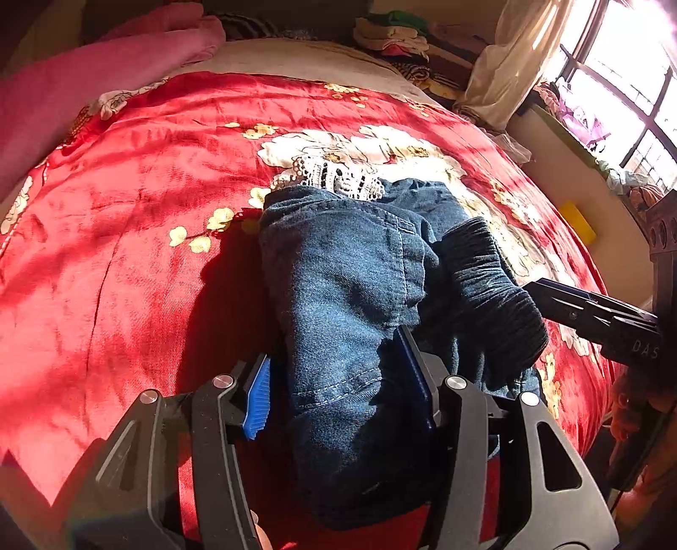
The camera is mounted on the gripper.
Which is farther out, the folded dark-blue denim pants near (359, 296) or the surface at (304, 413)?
folded dark-blue denim pants near (359, 296)

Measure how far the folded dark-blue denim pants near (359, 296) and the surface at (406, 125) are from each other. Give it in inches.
16.2

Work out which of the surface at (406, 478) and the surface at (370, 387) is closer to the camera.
surface at (406, 478)

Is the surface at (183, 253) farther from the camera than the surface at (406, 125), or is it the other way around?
surface at (406, 125)

